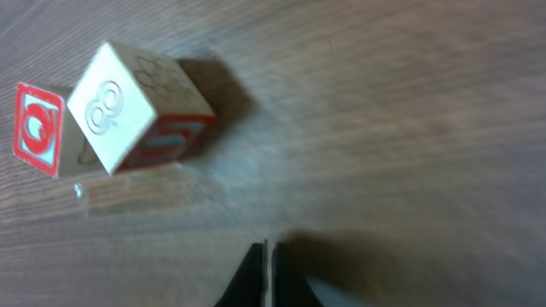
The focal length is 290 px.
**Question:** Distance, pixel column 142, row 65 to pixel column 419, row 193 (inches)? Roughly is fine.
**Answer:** 4 inches

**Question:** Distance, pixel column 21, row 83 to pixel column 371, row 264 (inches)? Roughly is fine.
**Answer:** 5 inches

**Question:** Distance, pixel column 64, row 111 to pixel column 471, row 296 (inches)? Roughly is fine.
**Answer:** 5 inches

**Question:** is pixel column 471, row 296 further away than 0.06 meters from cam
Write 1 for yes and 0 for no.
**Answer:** 1

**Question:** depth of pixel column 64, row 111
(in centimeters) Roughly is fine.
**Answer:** 9 centimeters

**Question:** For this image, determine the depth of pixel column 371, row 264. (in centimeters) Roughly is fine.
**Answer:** 9 centimeters

